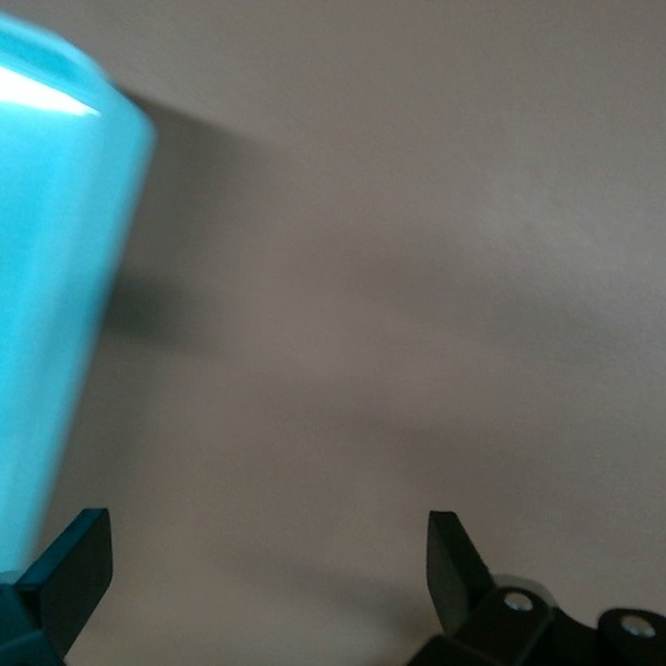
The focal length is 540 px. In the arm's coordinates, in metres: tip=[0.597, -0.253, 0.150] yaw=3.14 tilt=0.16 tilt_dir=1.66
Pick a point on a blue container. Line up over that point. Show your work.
Blue container: pixel (0, 151)
Going straight down, the gripper lands at: (280, 382)
Gap right in the picture: about -0.140 m
Gap up in the picture: about 0.130 m
Picture right, in the arm's axes = (cos(yaw), sin(yaw)) = (cos(3.14), sin(3.14)) = (-1.000, 0.002)
Picture up, in the arm's axes = (-sin(yaw), cos(yaw)) = (-0.002, -1.000)
Move = gap right * picture right + gap up * picture up = -0.140 * (-1.000, 0.002) + 0.130 * (-0.002, -1.000) = (0.140, -0.130) m
New position = tip + move = (0.597, -0.253) + (0.140, -0.130) = (0.737, -0.383) m
Distance to move = sqrt(0.140^2 + (-0.130)^2) = 0.191 m
Lined up before the move (within 0.02 m)? 0.191 >= 0.02, so no
